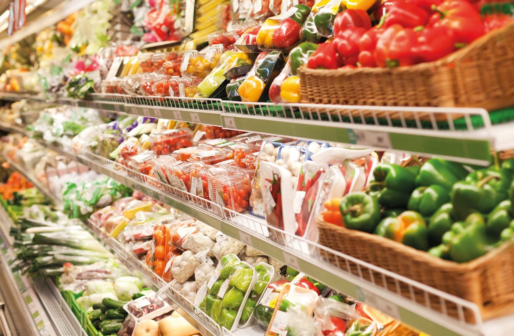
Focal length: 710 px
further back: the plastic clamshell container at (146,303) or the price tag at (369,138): the plastic clamshell container
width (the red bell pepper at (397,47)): 0.08 meters
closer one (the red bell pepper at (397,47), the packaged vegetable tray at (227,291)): the red bell pepper
